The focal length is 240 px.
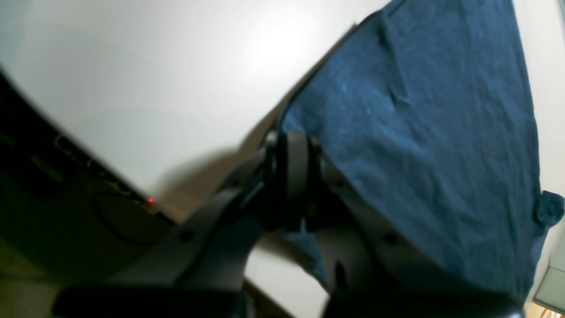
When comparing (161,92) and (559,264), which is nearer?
(161,92)

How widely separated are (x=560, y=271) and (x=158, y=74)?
0.72 metres

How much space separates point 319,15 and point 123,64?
108mm

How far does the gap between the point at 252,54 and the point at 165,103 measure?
0.166 feet

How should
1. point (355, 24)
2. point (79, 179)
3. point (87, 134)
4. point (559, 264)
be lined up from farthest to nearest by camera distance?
point (79, 179)
point (559, 264)
point (355, 24)
point (87, 134)

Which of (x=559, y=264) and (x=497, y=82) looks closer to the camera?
(x=497, y=82)

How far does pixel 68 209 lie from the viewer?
2.062 ft

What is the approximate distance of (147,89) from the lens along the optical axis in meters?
0.11

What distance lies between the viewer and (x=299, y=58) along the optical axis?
139 mm

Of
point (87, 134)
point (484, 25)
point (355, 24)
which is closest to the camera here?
point (87, 134)

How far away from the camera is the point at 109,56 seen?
98mm

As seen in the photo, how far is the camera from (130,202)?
689mm

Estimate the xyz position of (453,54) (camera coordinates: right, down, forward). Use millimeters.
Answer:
(146, -94, 208)

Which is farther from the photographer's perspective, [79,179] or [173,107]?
[79,179]

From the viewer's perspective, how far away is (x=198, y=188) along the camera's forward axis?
12.2 centimetres

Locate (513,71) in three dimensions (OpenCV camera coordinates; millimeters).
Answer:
(250, -99, 261)

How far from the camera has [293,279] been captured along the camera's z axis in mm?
156

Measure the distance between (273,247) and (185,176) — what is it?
6.8 centimetres

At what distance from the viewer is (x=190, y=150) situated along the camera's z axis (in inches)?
4.63

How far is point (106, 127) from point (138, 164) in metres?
0.02

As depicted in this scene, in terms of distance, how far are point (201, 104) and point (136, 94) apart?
0.090ft

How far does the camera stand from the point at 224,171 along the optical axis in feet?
0.42

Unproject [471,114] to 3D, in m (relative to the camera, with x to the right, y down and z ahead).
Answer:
(0.177, -0.045, 0.228)
